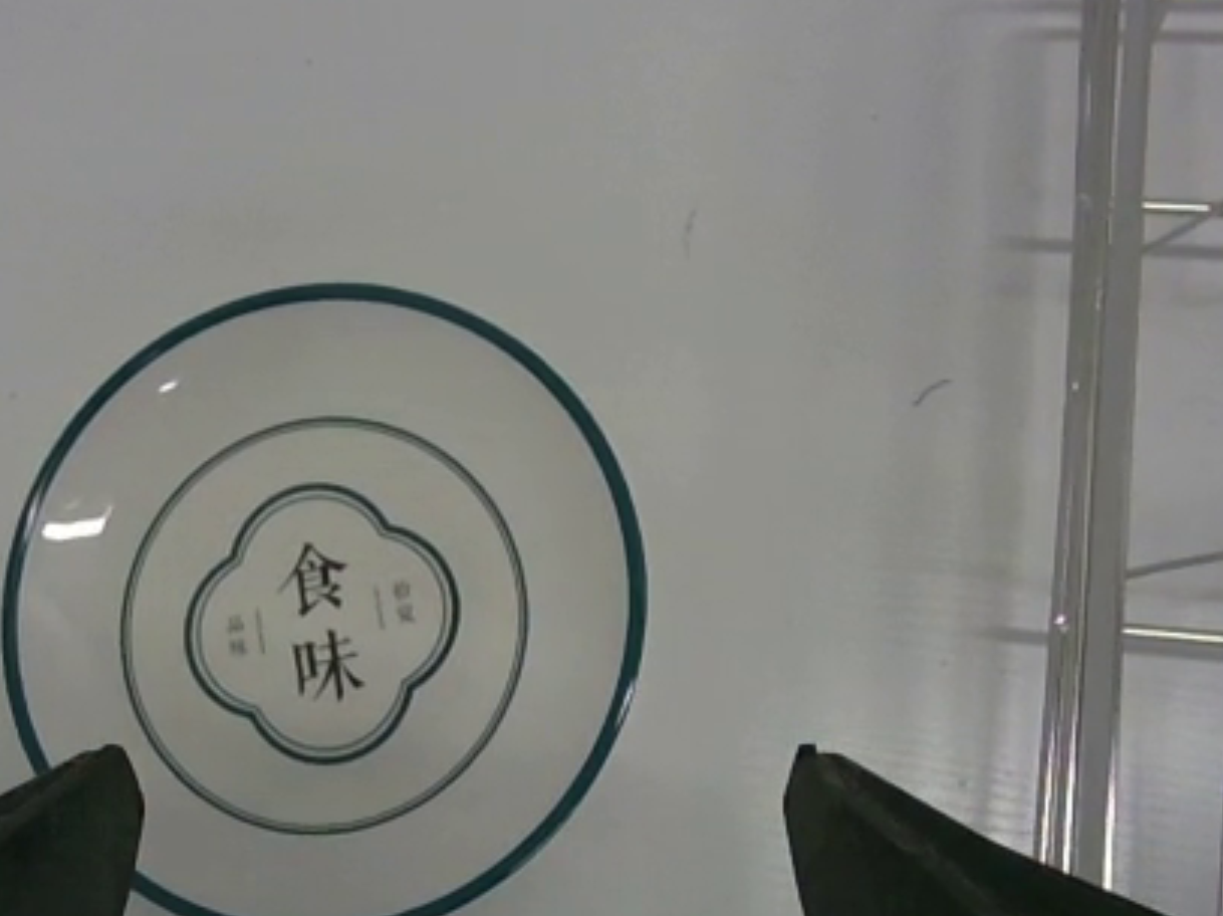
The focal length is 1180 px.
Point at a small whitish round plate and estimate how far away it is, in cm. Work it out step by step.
Pixel: (326, 561)
Edges: (124, 368), (536, 849)
Span in the image = √((536 − 124)² + (849 − 368)²) = 633 px
True span ≈ 19.1 cm
Depth = focal length × true span / span in the image = 1180 × 19.1 / 633 = 35.6 cm
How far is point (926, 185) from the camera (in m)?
0.331
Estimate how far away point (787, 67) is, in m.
0.342
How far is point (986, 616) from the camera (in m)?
0.311
